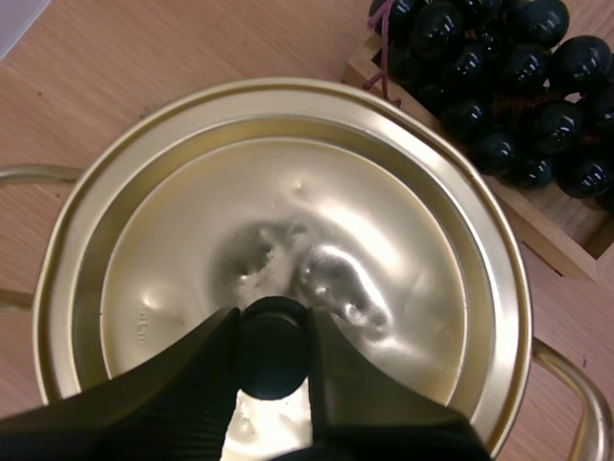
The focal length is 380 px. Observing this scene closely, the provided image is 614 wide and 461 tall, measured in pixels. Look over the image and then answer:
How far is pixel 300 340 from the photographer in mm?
108

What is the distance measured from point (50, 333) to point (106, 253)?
3.3 centimetres

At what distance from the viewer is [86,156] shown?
0.201 meters

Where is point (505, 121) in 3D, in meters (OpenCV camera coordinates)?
(0.081, -0.046, 0.156)

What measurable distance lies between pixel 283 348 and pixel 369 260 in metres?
0.043

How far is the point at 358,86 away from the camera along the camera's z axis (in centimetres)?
18.9

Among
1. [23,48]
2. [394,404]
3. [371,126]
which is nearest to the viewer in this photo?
[394,404]

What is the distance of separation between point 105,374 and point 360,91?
13.5 centimetres

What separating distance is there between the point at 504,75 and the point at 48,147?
8.97 inches

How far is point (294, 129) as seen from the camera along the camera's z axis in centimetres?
13.0

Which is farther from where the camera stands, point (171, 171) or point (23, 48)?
point (23, 48)

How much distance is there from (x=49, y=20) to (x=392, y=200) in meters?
0.210

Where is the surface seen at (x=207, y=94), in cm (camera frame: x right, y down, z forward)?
(-3.6, -4.6, 12.6)

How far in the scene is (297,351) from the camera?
10.8 centimetres

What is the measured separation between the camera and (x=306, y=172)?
0.131m

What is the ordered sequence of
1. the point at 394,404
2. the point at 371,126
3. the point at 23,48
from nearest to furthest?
1. the point at 394,404
2. the point at 371,126
3. the point at 23,48

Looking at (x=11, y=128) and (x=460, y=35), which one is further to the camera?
(x=11, y=128)

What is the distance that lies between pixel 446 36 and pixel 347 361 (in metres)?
0.130

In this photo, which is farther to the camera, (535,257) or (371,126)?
(535,257)

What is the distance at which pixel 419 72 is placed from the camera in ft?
0.535

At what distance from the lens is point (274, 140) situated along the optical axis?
0.433 feet

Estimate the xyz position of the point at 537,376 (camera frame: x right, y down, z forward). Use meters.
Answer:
(0.123, 0.081, 0.203)

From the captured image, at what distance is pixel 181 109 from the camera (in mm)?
127
